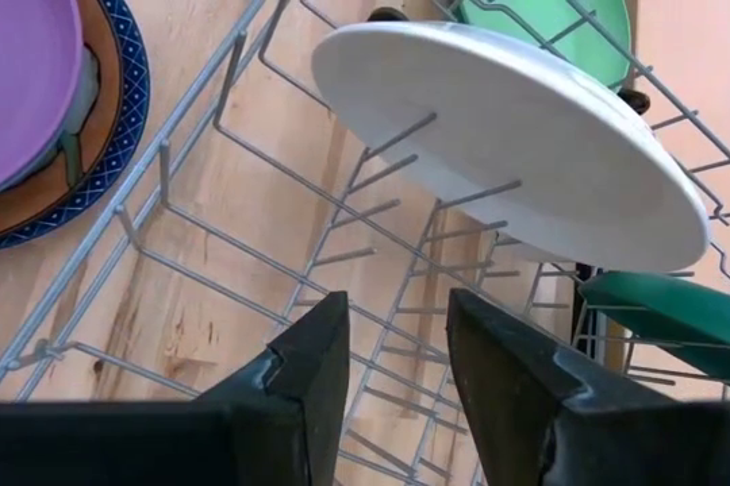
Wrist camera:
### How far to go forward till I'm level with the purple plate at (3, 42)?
0.173 m

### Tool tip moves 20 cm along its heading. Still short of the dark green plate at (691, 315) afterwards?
No

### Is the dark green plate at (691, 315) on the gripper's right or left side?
Right

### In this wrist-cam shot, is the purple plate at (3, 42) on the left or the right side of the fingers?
Left

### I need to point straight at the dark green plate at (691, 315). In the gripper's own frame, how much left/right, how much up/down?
Right: 0.198 m, down: 0.082 m

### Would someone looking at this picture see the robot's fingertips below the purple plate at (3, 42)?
Yes

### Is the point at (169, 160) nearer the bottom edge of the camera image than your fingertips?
No

